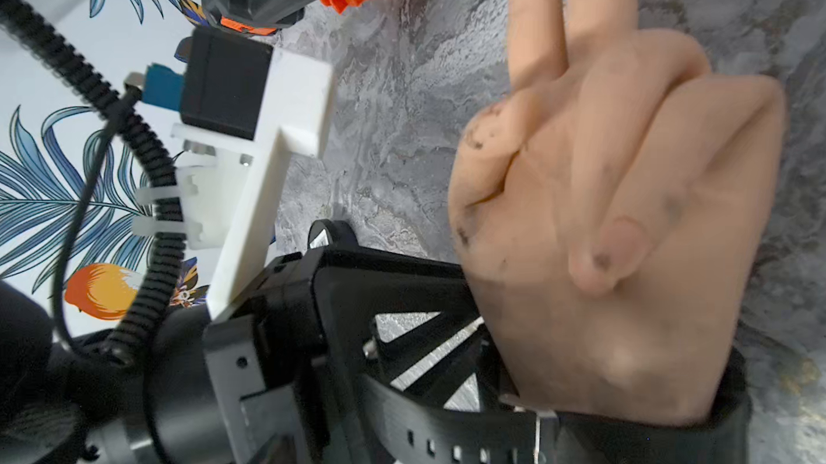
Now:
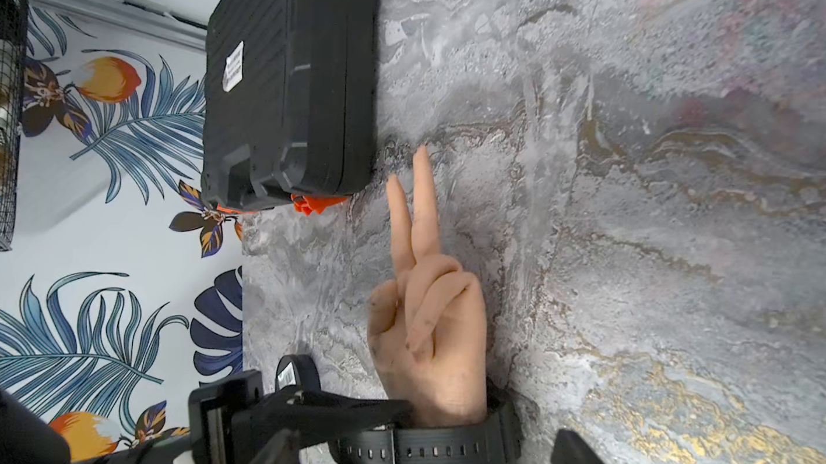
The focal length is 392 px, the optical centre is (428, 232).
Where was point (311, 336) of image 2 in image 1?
[349, 199]
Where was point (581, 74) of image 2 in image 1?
out of view
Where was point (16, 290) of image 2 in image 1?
[3, 122]
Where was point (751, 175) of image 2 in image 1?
out of view
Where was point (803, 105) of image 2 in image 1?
out of view
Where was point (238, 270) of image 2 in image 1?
hidden
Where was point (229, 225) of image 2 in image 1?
hidden
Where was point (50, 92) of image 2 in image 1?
out of view
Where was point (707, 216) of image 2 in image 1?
out of view
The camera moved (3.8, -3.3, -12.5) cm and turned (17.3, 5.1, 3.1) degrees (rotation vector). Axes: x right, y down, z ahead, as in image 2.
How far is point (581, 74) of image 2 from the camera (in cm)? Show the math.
Match in image 1: out of view, so can't triangulate
Depth ≈ 21.8 cm
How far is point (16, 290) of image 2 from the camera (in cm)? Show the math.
Match in image 1: (3, 122)
Lens distortion: small
With the camera's turn undone = (3, 122) rotated by (-17.3, -5.1, -3.1) degrees = (-68, 264)
Parallax in x = -68 - 16 = -84 px
Pixels from centre = -68 - 428 = -496 px
Depth = (focal length × move right - pixels from centre × move ahead) / parallax = (392 × 3.8 - (-496) × (-12.5)) / (-84) = (1489.6 - 6200) / (-84) = -4710.4 / (-84) = 56.1 cm
